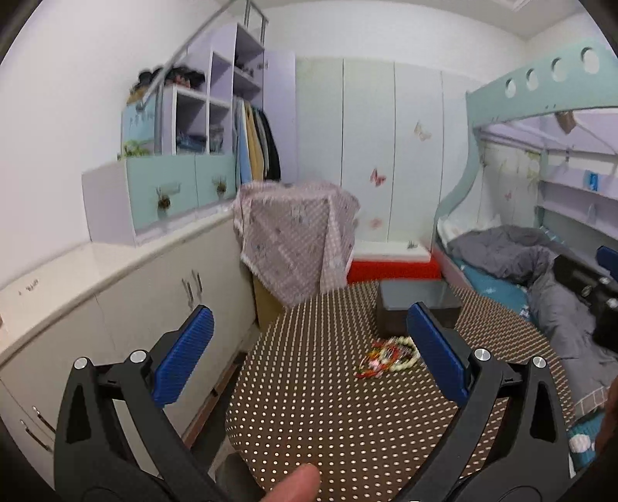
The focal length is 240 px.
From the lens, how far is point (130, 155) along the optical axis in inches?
28.13

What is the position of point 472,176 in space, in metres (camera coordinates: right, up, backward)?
(1.285, 0.490, -1.519)

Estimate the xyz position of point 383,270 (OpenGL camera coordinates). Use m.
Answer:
(0.490, -0.213, -1.527)

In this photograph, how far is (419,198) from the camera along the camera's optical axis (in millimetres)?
1681

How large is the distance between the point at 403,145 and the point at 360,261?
915 mm

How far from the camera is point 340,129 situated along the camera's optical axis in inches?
64.08

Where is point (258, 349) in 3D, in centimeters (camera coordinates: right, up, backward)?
(-8.4, -17.8, -35.0)

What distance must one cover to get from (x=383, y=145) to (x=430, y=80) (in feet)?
2.308

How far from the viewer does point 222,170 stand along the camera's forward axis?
1120mm

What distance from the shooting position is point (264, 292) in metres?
1.290

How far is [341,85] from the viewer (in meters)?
1.514

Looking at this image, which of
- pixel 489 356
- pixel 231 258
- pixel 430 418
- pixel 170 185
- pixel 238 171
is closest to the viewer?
pixel 489 356

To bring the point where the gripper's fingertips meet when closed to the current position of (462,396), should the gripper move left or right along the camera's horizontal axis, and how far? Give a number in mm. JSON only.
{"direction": "right", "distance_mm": 50}

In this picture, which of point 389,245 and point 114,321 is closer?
point 114,321

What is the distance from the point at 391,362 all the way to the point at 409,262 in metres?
1.324

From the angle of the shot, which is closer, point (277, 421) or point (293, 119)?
point (277, 421)

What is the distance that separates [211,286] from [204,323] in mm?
897

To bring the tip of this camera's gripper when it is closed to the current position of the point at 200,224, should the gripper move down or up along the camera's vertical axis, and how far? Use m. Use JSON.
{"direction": "up", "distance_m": 0.094}

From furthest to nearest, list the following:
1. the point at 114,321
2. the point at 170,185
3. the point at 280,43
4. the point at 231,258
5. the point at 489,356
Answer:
the point at 280,43 → the point at 231,258 → the point at 170,185 → the point at 114,321 → the point at 489,356

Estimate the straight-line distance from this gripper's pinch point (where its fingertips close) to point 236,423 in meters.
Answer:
0.225

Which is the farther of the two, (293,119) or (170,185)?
(293,119)

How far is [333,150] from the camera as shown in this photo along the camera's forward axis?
66.35 inches

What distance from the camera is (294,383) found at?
28.3 centimetres

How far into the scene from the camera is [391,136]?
5.188 feet

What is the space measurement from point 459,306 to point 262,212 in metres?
0.977

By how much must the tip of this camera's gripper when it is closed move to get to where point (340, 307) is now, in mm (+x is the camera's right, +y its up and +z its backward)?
(61, -104, -334)

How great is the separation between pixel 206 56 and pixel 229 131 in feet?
1.534
